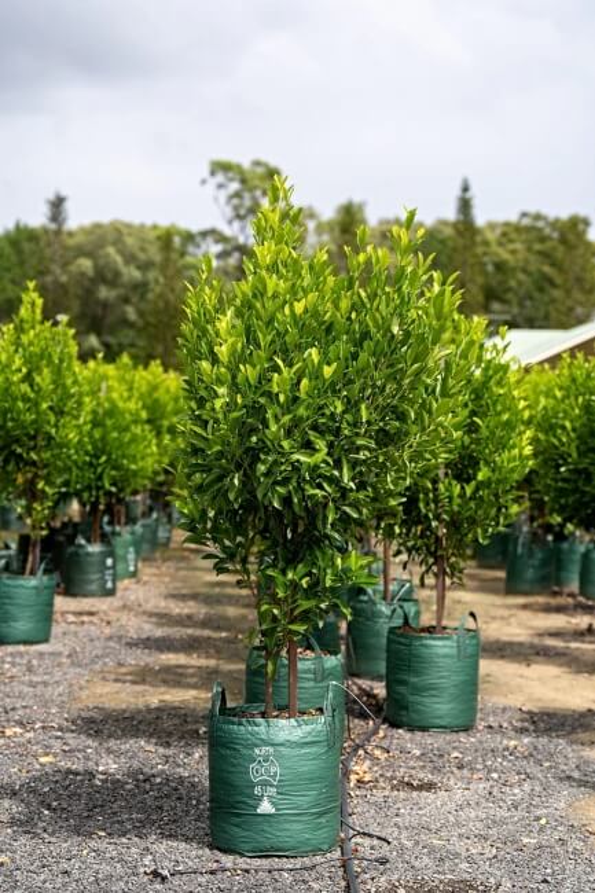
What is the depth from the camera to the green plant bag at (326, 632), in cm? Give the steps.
Opposite edges: (331, 614), (331, 654)
Real size across the line of sight ≈ 35.7 cm
Size in the image = 654 − 614 = 40 px
Focal length ≈ 1280 px
Distance from the camera = focal length × real size ÷ size in the image = 1280 × 35.7 ÷ 40 = 1142.4 cm
